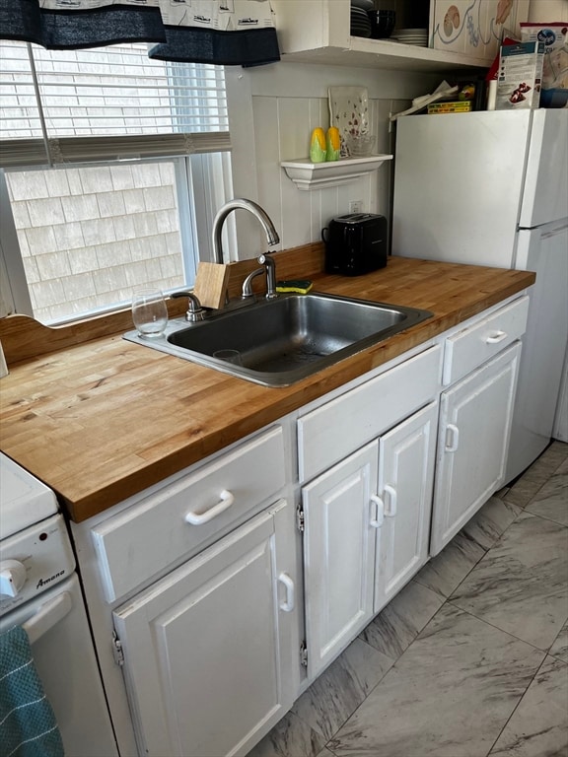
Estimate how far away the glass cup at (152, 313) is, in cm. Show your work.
Endpoints: (149, 289), (149, 336)
Actual size ≈ 12.0 cm
Size in the image = 336 - 289 = 47 px
Focal length ≈ 580 px
Depth = focal length · actual size / size in the image = 580 · 12.0 / 47 = 148.1 cm
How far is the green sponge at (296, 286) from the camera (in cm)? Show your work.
Endpoints: (276, 287), (312, 287)
Actual size ≈ 11.4 cm
Size in the image = 312 - 276 = 36 px
Depth = focal length · actual size / size in the image = 580 · 11.4 / 36 = 183.7 cm
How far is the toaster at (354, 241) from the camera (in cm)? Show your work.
Endpoints: (321, 239), (388, 239)
Actual size ≈ 23.5 cm
Size in the image = 388 - 321 = 67 px
Depth = focal length · actual size / size in the image = 580 · 23.5 / 67 = 203.4 cm
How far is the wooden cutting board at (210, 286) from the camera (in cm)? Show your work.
Endpoints: (210, 262), (210, 308)
Actual size ≈ 13.0 cm
Size in the image = 308 - 262 = 46 px
Depth = focal length · actual size / size in the image = 580 · 13.0 / 46 = 163.9 cm
